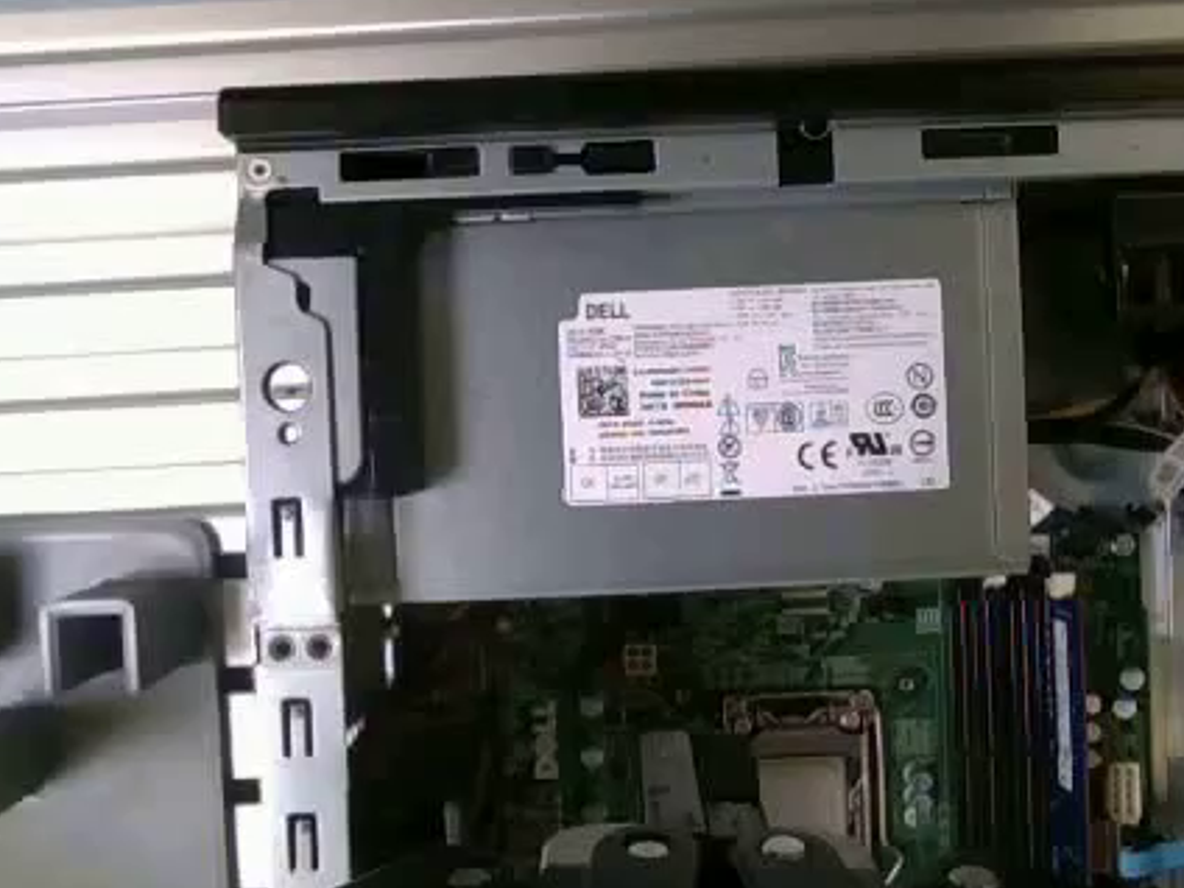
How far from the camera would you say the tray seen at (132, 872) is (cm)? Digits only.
37.7
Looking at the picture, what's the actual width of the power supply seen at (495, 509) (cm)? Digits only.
7.6
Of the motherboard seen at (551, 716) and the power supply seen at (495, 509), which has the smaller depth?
power supply
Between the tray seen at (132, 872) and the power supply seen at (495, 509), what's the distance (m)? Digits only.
0.249
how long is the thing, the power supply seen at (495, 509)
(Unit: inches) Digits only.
4.6
